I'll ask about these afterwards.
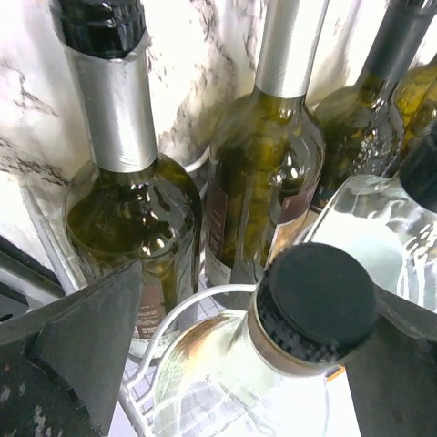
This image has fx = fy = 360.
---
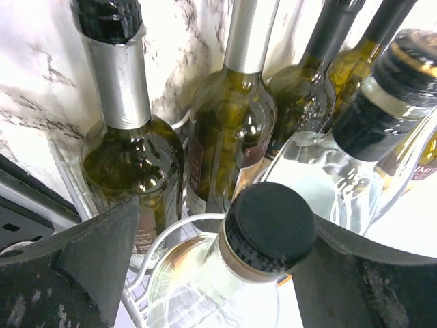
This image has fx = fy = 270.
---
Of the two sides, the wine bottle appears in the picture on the left.
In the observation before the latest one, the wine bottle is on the left.
